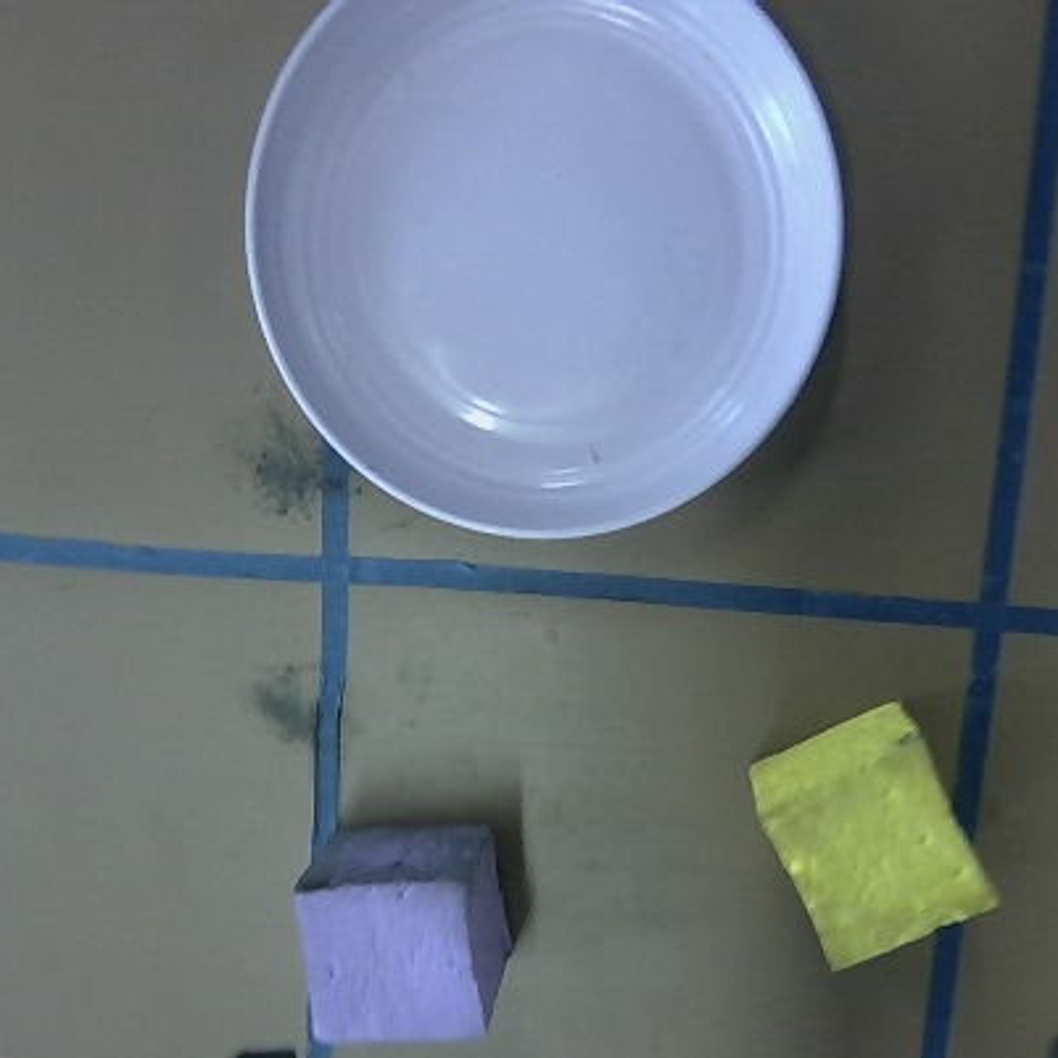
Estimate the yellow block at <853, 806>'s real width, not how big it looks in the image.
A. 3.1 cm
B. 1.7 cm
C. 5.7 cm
C

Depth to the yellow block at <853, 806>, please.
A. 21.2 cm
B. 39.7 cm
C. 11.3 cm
B

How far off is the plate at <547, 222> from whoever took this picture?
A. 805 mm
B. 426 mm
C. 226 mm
B

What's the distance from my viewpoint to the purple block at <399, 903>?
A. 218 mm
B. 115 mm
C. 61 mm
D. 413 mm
D

